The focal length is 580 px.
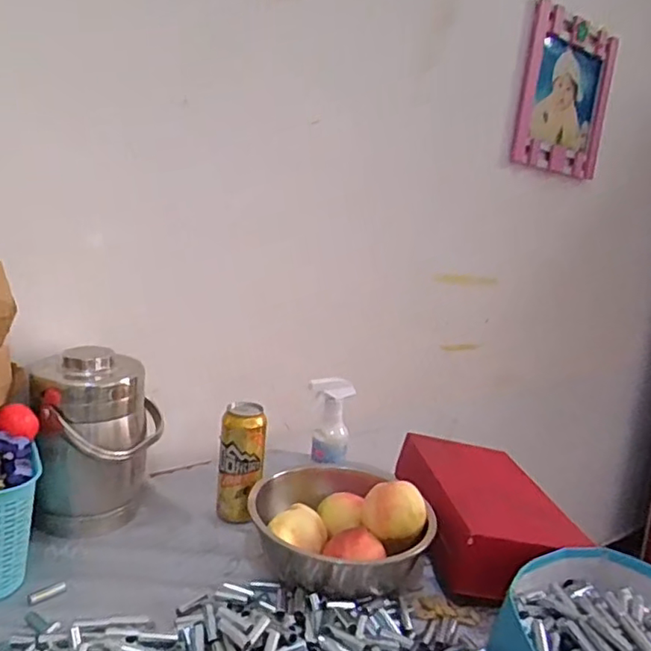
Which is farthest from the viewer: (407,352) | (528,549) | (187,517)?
(407,352)

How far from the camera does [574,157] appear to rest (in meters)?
1.494

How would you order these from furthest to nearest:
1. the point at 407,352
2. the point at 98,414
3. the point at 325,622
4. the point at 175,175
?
the point at 407,352, the point at 175,175, the point at 98,414, the point at 325,622

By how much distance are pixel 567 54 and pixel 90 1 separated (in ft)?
3.505

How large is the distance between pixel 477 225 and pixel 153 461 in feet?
3.145

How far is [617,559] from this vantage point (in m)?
0.704

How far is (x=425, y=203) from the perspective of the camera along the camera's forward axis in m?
1.488

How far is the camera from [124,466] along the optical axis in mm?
816

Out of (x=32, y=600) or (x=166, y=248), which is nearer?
(x=32, y=600)

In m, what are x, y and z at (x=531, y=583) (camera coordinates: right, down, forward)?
(0.238, 0.297, 0.680)

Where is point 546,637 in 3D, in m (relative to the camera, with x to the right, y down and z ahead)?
(0.217, 0.305, 0.580)

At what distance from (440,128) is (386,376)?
629 millimetres

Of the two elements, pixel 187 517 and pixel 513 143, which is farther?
pixel 513 143

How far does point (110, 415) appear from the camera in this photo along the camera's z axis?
79.0 centimetres

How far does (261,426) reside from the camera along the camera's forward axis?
32.96 inches

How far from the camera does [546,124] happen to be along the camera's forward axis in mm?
1404

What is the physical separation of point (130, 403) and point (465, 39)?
1.087m

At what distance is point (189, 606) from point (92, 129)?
0.687 meters

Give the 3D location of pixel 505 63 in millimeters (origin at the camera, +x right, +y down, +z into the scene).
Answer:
(404, -591, 1302)

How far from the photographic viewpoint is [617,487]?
2.207m

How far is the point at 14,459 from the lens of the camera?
26.43 inches

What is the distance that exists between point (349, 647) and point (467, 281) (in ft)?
3.320

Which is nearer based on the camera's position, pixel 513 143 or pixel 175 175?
pixel 175 175
